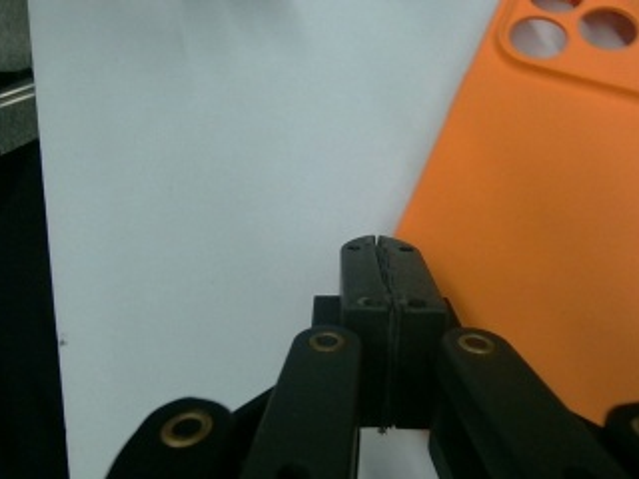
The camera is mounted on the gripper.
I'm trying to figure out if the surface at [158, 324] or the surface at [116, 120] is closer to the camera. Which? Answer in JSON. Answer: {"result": "surface at [158, 324]"}
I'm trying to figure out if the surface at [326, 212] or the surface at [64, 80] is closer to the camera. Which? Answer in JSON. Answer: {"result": "surface at [326, 212]"}
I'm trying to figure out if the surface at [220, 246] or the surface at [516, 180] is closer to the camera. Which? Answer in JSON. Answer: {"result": "surface at [516, 180]"}
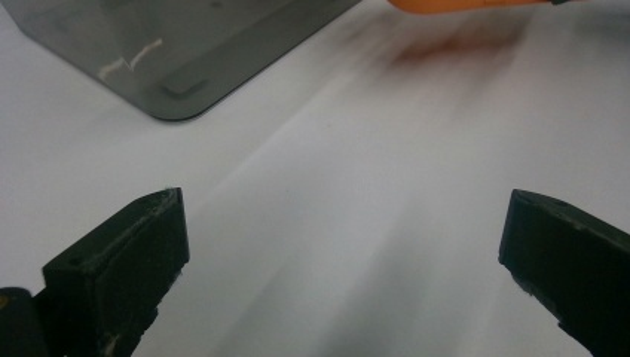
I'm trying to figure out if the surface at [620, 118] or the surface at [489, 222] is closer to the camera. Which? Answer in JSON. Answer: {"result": "surface at [489, 222]"}
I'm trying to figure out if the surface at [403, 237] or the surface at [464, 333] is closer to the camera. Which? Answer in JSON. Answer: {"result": "surface at [464, 333]"}
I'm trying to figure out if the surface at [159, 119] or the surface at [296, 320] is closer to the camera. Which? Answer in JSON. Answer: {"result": "surface at [296, 320]"}
